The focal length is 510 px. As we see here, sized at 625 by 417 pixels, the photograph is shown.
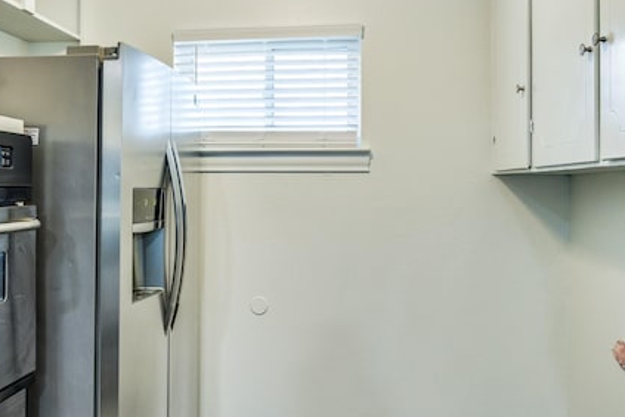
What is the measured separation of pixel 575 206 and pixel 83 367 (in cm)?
201

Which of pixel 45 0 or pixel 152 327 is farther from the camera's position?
pixel 45 0

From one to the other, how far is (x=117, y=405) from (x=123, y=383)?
0.21 feet

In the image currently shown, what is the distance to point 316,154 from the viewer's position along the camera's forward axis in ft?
7.79

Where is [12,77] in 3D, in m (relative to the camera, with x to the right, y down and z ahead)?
(-0.93, -0.40, 1.50)

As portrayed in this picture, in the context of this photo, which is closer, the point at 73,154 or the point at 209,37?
the point at 73,154

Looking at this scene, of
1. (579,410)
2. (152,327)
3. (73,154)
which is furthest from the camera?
(579,410)

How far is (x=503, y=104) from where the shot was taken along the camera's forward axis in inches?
84.0

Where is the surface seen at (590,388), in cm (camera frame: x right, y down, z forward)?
(110, 71, 212)

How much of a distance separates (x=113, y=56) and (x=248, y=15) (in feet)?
3.45

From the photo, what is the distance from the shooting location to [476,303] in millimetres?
2369

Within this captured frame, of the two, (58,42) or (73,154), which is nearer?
(73,154)

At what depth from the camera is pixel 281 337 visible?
245cm

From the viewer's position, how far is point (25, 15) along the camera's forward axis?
197 cm

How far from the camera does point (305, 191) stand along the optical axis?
240 centimetres

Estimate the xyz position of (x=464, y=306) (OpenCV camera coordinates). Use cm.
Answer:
(69, 44, 237)

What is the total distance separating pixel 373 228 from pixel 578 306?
0.91 metres

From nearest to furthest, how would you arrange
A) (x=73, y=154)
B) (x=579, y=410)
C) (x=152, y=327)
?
(x=73, y=154) < (x=152, y=327) < (x=579, y=410)

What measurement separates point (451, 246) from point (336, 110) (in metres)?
0.83

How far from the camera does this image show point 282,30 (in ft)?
7.68

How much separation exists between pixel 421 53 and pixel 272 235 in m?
1.10

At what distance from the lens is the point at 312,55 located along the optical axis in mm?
2377

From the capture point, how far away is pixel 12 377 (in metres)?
1.36
